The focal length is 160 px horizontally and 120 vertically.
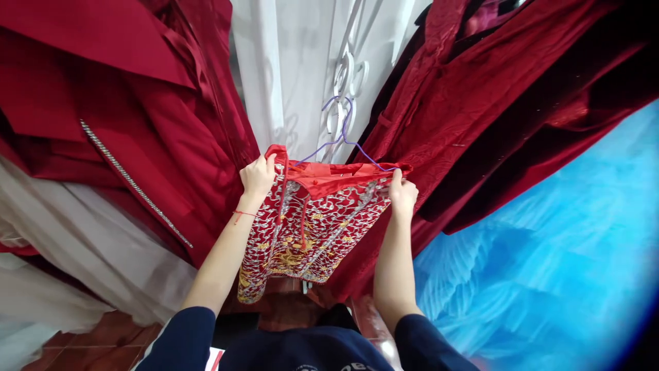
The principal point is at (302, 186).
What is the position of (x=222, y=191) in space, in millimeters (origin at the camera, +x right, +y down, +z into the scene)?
(-237, 20, 478)

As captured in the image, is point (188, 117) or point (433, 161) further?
point (433, 161)

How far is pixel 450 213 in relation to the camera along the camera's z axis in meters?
0.433

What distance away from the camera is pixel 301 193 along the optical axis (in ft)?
1.282

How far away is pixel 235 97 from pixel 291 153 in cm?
38.7

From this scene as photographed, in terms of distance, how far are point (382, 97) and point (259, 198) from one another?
1.881ft

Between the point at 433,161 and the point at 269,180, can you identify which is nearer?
the point at 269,180

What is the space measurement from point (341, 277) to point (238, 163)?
35.95 inches

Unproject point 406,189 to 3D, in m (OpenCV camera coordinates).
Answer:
(0.223, 0.008, 0.347)

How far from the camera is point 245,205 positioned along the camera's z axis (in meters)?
0.321

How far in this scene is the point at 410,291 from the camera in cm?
28.9

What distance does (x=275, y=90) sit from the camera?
0.536 metres

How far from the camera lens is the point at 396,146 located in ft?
1.454

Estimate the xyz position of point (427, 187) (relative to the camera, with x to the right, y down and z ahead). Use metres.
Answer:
(0.309, 0.005, 0.403)

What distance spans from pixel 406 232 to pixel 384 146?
28.1cm

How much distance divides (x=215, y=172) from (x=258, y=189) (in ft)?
0.594

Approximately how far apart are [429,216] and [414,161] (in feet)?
0.713

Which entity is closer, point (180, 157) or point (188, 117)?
point (188, 117)

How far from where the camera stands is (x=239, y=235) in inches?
12.12

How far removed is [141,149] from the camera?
0.342 meters

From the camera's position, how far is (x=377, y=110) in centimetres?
55.1
